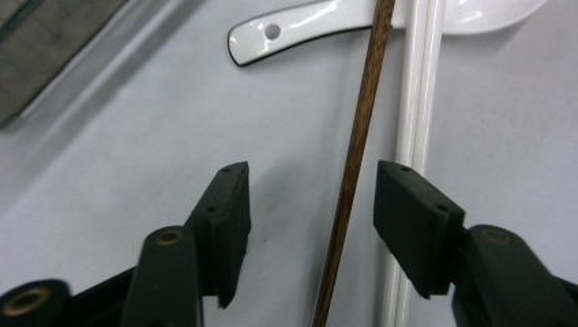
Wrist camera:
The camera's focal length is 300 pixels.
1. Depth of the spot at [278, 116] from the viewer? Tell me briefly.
Looks like 13.0 cm.
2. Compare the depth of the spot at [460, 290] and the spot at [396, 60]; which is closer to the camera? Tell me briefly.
the spot at [460, 290]
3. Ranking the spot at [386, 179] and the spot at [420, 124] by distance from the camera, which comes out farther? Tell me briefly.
Farther: the spot at [420, 124]
